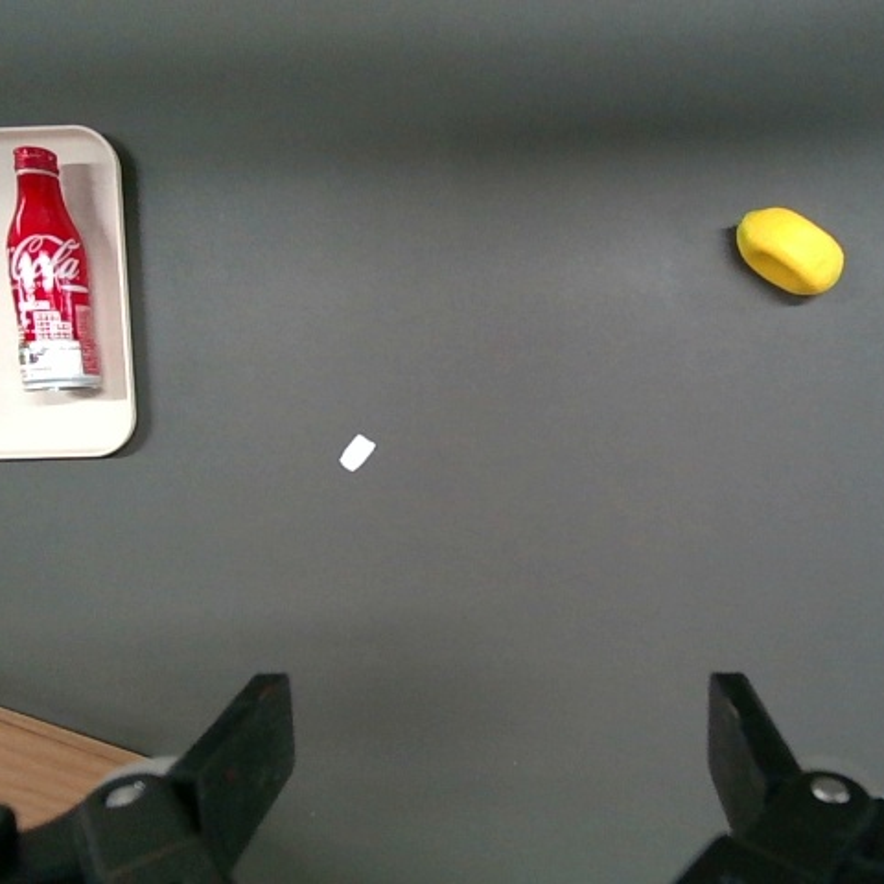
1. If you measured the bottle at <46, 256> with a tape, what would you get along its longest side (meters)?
0.19 meters
